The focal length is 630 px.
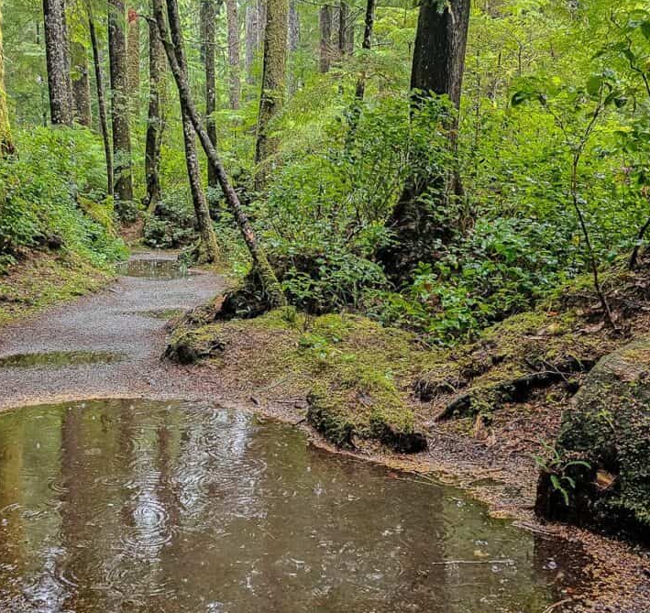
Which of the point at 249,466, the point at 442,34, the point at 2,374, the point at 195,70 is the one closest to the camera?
the point at 249,466

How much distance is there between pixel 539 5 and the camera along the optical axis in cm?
1212

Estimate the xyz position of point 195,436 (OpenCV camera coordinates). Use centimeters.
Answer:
(-100, 100, 471)

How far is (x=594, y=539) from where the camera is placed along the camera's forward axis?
3.25 metres

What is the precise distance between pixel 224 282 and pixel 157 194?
1073 cm

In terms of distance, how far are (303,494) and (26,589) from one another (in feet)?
5.44

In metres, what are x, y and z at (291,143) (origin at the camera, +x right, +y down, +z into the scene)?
(-0.58, -2.67, 10.40)

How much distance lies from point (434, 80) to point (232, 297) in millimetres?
3600

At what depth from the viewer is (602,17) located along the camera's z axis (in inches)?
331

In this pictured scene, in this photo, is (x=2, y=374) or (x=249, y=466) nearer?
(x=249, y=466)

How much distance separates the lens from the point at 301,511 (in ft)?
11.4

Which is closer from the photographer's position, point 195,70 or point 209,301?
point 209,301

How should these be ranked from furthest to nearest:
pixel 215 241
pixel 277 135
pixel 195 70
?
1. pixel 195 70
2. pixel 215 241
3. pixel 277 135

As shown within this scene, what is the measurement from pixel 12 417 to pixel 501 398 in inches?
157

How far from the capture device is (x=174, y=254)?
1771 cm

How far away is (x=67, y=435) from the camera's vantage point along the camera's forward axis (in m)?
4.60

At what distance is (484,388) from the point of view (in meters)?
5.14

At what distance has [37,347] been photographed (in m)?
7.17

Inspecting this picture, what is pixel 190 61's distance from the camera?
101 feet

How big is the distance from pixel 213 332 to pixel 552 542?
4711mm

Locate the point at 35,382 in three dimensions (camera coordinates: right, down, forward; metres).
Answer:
(-2.89, 0.76, 5.98)

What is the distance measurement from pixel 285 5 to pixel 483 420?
1434cm
